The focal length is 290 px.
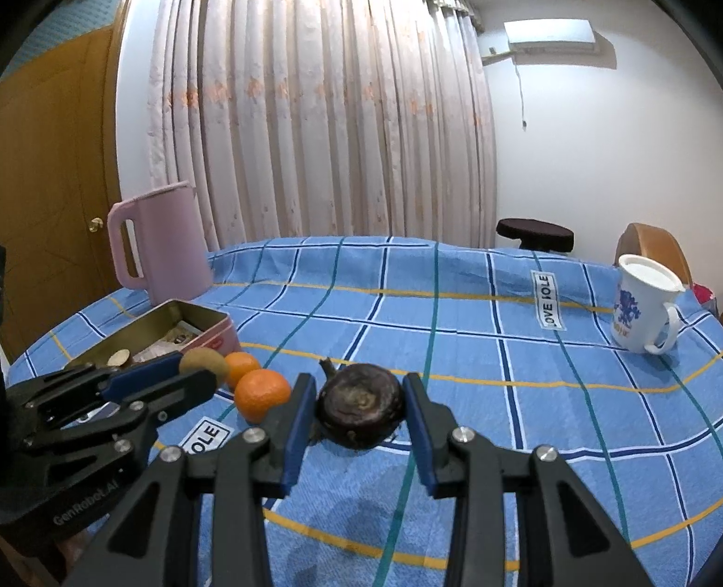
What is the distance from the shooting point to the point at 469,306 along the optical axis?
346 millimetres

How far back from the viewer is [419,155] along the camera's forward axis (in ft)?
5.286

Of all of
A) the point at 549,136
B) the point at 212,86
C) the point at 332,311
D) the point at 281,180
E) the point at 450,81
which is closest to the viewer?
the point at 332,311

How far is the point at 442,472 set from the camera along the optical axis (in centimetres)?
6.5

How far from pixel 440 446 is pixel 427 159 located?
1857 mm

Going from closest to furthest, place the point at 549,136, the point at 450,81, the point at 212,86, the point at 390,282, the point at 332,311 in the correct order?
the point at 332,311 → the point at 390,282 → the point at 212,86 → the point at 450,81 → the point at 549,136

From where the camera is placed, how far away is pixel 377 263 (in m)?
0.424

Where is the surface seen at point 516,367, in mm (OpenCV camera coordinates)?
(148, 68, 237)

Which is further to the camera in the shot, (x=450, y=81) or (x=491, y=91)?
(x=491, y=91)

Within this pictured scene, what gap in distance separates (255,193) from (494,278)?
1035 millimetres

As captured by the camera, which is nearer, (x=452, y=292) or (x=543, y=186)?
(x=452, y=292)

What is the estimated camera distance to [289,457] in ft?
0.228

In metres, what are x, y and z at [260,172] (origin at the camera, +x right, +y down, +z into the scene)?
(-0.410, -0.501, 1.048)

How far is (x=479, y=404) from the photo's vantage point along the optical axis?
0.201m

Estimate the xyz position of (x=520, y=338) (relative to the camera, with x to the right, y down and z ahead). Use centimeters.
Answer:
(17.7, 4.7, 28.0)

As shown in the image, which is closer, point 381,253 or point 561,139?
point 381,253

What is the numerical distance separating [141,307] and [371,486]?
533 millimetres

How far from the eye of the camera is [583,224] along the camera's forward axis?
178.6 cm

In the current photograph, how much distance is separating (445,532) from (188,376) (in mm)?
159

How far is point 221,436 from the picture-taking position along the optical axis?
18.3 cm

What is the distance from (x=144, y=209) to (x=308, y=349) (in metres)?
0.387

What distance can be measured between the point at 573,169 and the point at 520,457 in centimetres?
257.7

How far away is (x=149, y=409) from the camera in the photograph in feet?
0.295
